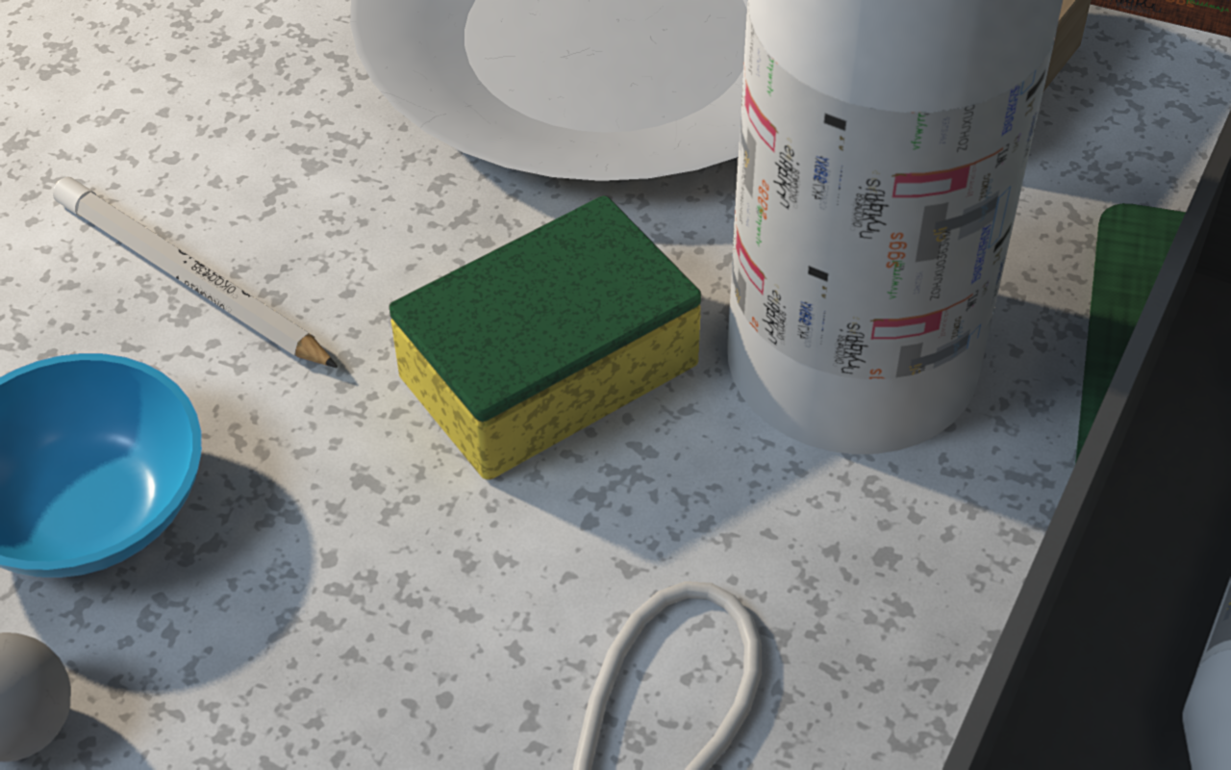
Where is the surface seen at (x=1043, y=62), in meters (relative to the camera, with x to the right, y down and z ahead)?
(0.120, -0.090, 0.538)

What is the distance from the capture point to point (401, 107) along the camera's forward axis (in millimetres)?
720

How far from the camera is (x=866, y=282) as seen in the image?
578 mm

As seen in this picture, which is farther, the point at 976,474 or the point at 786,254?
the point at 976,474

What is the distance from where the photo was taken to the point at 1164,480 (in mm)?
631

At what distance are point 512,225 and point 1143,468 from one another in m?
0.242

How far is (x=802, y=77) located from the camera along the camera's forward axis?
0.530 meters

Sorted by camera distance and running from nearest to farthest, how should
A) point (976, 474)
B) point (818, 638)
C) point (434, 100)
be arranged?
point (818, 638)
point (976, 474)
point (434, 100)

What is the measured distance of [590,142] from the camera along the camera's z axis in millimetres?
727

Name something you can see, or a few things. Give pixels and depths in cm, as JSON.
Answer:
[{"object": "bowl", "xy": [90, 462], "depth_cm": 63.9}, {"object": "pencil", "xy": [190, 271], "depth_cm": 68.5}]

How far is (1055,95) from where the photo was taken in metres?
0.754

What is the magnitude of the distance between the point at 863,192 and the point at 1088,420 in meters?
0.151

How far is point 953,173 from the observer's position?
54.5 centimetres

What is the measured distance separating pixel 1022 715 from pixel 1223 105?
0.964ft

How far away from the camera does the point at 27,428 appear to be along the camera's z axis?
63.9cm

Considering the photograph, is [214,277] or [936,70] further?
[214,277]

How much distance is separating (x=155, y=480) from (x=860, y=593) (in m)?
0.233

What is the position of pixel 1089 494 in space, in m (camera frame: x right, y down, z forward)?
(0.137, 0.032, 0.556)
